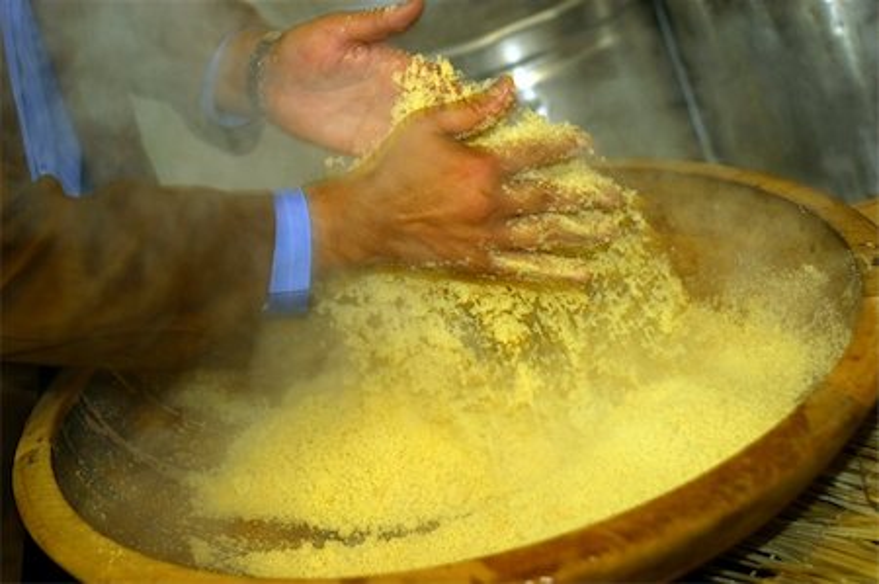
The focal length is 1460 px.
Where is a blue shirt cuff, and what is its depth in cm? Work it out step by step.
Pixel: (290, 254)
Endpoints: (288, 313), (293, 190)
Size in the image = √((293 − 288)² + (313 − 190)²) = 123 px
True size ≈ 7.8 cm
Depth = focal length × true size ÷ size in the image = 1460 × 7.8 ÷ 123 = 92.6 cm
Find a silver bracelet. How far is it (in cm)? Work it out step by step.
Pixel: (260, 69)
Endpoints: (252, 108), (268, 32)
Size in the image = √((268 − 252)² + (108 − 32)²) = 78 px
True size ≈ 6.1 cm
Depth = focal length × true size ÷ size in the image = 1460 × 6.1 ÷ 78 = 114.2 cm
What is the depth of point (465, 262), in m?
0.92
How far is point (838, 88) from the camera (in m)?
1.33
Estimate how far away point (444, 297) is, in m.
0.97
